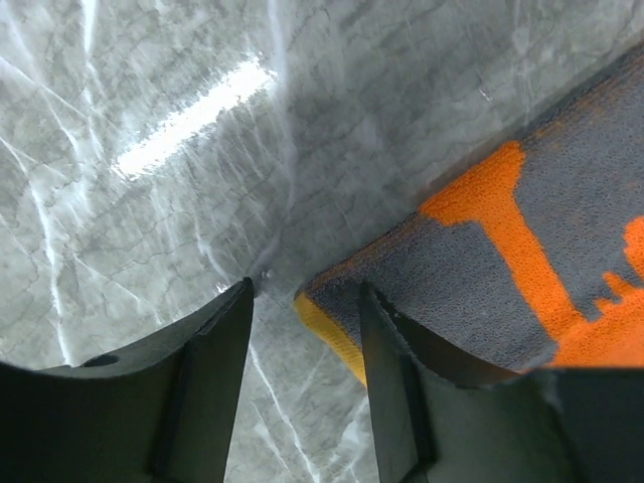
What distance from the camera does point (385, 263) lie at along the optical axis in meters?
0.146

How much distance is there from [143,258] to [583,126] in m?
0.159

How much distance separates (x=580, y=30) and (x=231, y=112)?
4.32 inches

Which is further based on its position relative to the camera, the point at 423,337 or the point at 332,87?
the point at 332,87

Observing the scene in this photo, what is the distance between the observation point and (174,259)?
0.479 feet

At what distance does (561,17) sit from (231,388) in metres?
0.149

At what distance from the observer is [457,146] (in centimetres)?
13.2

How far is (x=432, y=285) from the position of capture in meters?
0.148

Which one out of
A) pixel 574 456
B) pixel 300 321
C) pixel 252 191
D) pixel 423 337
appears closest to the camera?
pixel 574 456

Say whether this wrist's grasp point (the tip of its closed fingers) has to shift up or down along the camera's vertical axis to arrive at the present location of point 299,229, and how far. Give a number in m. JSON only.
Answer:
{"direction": "up", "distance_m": 0.023}

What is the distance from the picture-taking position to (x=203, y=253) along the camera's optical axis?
0.477ft

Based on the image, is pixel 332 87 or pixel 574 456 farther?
pixel 332 87

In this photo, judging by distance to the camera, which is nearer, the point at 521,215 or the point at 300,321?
the point at 521,215

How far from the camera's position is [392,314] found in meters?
0.109

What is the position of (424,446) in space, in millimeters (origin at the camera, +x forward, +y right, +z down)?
(62, 16, 32)

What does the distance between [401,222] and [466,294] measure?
0.038m

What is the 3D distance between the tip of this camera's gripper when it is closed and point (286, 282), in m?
0.008

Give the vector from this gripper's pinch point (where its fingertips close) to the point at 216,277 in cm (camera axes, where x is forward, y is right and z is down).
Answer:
(0.1, -3.4, -0.5)

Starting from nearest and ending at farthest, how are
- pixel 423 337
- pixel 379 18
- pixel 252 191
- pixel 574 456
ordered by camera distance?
pixel 574 456
pixel 423 337
pixel 379 18
pixel 252 191

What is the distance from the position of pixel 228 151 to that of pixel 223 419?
0.082 meters

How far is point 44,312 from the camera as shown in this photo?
0.154 meters

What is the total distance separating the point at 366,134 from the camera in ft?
0.424

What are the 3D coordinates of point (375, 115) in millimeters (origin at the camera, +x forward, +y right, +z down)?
(127, 18, -42)

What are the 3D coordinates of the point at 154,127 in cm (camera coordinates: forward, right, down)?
(12.6, -5.3, -3.8)

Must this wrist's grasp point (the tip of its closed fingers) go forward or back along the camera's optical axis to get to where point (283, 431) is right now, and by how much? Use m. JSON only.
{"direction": "forward", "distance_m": 0.037}

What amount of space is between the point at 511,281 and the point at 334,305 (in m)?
0.067

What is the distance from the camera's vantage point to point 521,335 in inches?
6.09
